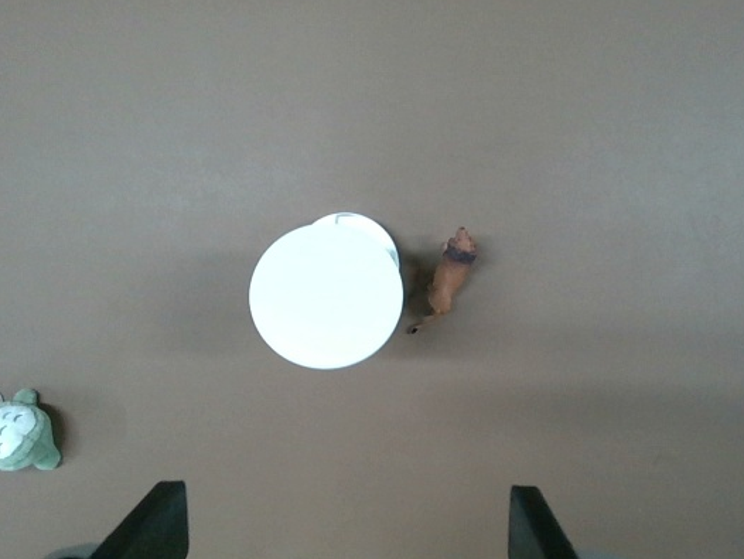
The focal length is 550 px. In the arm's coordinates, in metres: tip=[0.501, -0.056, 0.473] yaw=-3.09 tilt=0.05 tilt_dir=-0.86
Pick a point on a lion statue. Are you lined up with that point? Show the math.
Lion statue: at (449, 279)
Going straight down, the gripper lands at: (387, 342)
Gap right in the picture ≈ 0.068 m
Gap up in the picture ≈ 0.072 m
Picture right, in the arm's axes = (cos(yaw), sin(yaw)) = (cos(-3.09), sin(-3.09)) = (-0.999, -0.052)
Picture up, in the arm's axes = (-sin(yaw), cos(yaw)) = (0.052, -0.999)
Move = gap right * picture right + gap up * picture up = 0.068 * (-0.999, -0.052) + 0.072 * (0.052, -0.999) = (-0.064, -0.075) m
New position = tip + move = (0.501, -0.056) + (-0.064, -0.075) = (0.437, -0.131) m
Distance to move = sqrt((-0.064)^2 + (-0.075)^2) = 0.099 m
Lined up (within 0.02 m)? 0.099 >= 0.02, so no
